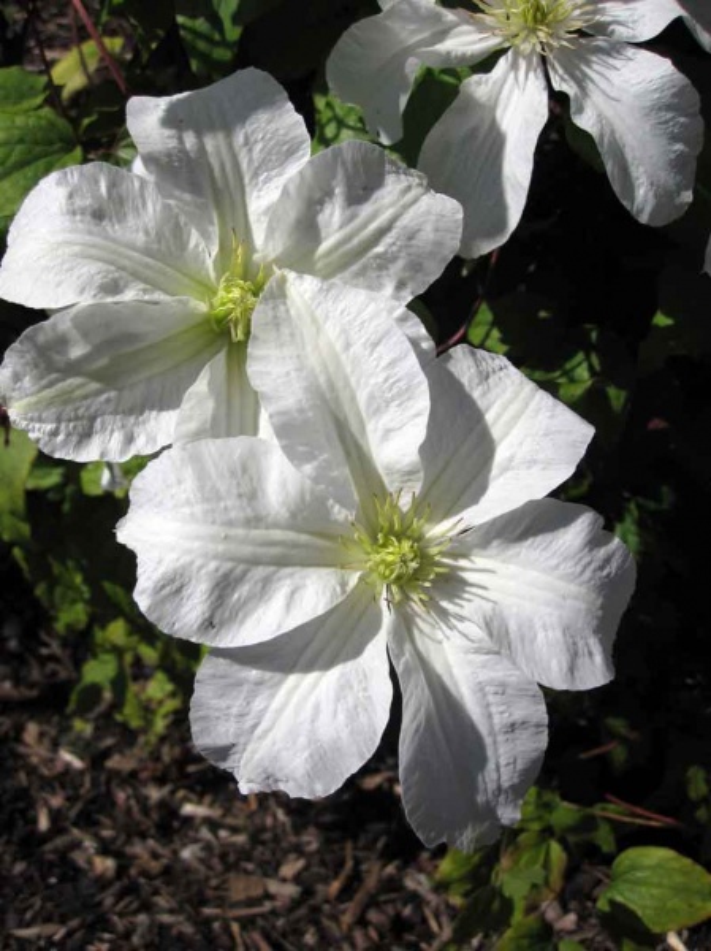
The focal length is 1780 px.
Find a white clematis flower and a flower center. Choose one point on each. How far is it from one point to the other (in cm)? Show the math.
White clematis flower: pixel (380, 565), depth ≈ 44.3 cm
Flower center: pixel (398, 552), depth ≈ 44.2 cm
Gap in the image plane ≈ 0.5 cm
Depth gap = 44.3 - 44.2 = 0.1 cm
Straight-line distance = √(gap in the image plane² + depth gap²) = √(0.5² + 0.1²) = 0.5 cm
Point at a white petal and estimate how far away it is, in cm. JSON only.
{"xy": [231, 542], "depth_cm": 42.3}
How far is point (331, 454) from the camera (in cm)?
43.1
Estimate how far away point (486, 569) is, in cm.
44.5
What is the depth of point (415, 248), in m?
0.44
